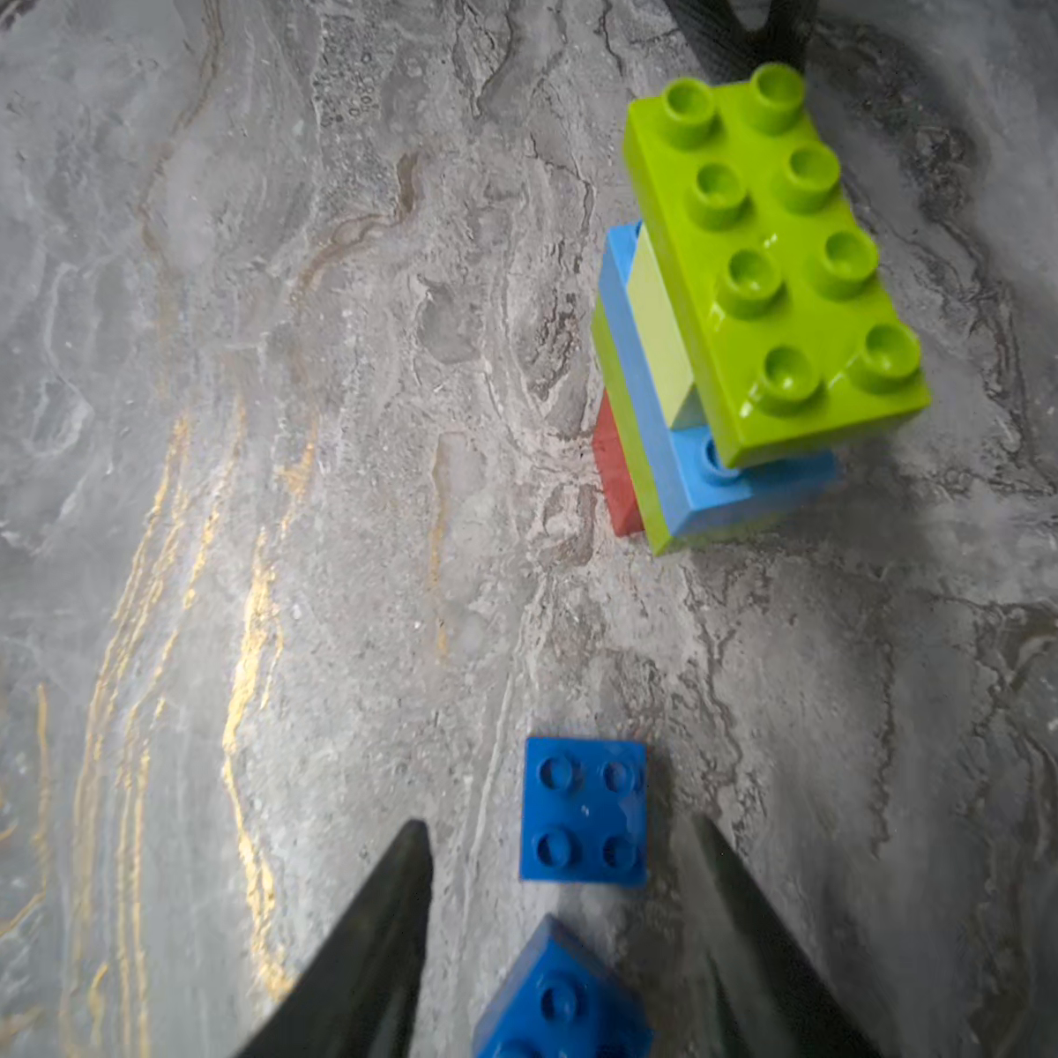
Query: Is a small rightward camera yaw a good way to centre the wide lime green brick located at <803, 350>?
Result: Yes
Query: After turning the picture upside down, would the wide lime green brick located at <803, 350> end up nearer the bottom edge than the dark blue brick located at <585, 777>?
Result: Yes
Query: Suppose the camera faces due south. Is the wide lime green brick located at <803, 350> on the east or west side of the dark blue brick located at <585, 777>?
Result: West
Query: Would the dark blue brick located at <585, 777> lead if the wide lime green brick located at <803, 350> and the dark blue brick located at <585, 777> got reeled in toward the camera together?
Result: No
